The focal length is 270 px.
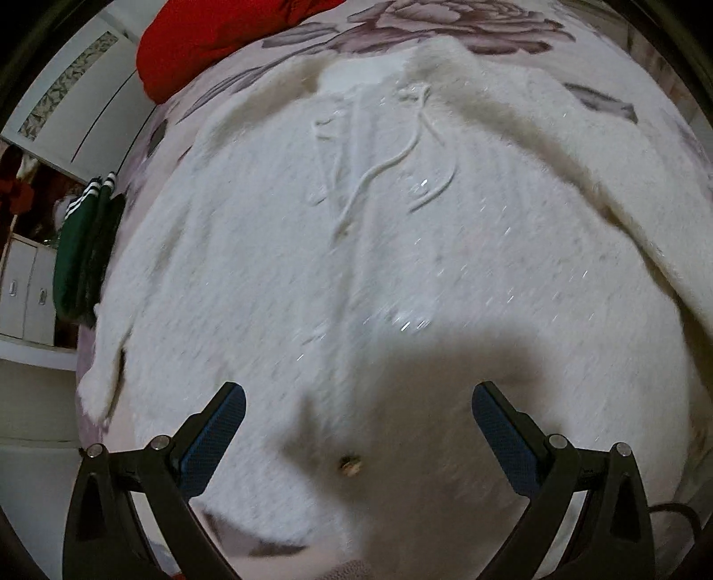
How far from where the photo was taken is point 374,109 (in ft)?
0.691

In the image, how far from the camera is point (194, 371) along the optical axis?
19.7 cm

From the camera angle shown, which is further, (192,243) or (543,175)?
(192,243)

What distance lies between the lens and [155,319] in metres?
0.230

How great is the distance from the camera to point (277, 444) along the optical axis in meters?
0.164

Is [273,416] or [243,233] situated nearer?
[273,416]

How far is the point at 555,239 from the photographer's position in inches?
5.54

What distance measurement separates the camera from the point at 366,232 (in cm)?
18.1

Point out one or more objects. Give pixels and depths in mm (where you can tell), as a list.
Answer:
- small round button (350, 464): 150 mm
- flower-print bed cover (445, 26)
- big white fluffy garment (356, 246): 181 mm

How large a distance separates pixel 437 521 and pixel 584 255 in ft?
0.628

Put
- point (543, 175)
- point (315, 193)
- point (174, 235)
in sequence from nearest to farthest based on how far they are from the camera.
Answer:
point (543, 175) → point (315, 193) → point (174, 235)

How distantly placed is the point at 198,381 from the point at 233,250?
11.4 cm

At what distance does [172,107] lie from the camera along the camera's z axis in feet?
1.468

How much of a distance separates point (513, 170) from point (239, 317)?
23.0cm

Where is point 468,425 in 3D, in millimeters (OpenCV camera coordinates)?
(62, 69, 136)

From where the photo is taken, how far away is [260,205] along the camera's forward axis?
218 mm

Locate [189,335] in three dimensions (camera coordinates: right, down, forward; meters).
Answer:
(-0.147, 0.028, 0.207)

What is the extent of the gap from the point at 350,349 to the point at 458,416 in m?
0.076
